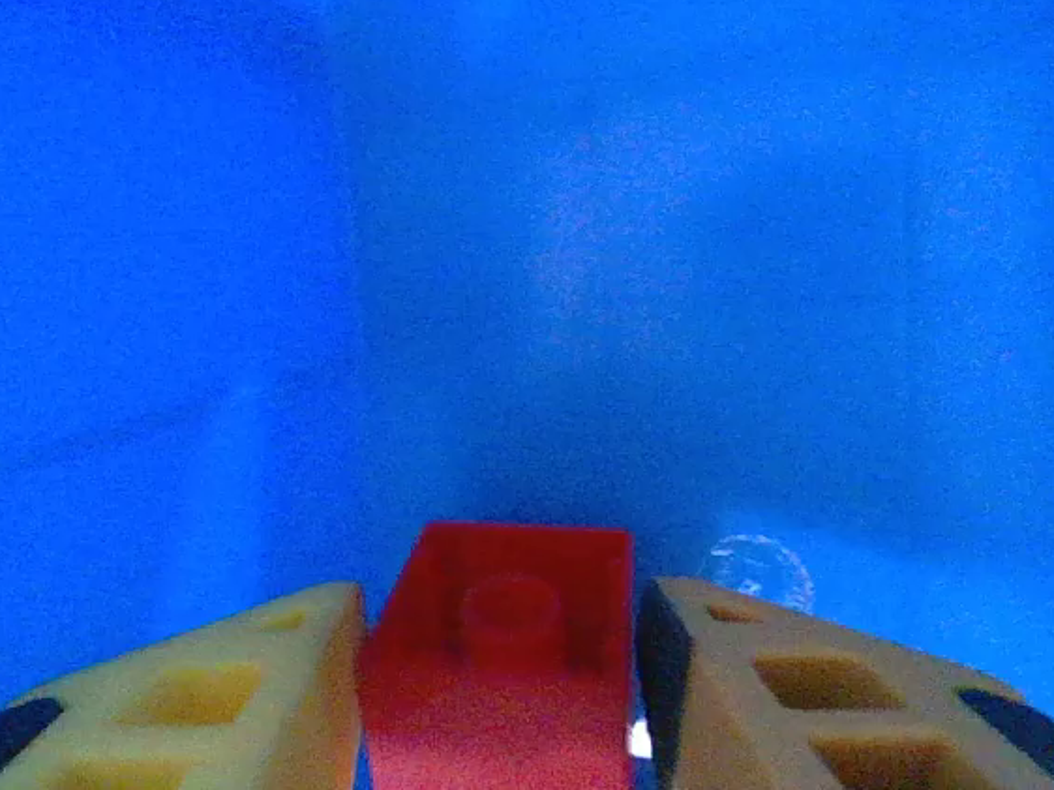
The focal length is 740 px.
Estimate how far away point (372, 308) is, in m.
0.123
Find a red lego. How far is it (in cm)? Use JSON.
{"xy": [494, 663], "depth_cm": 8.3}
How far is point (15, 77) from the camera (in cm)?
6.9
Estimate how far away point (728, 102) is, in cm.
10.1
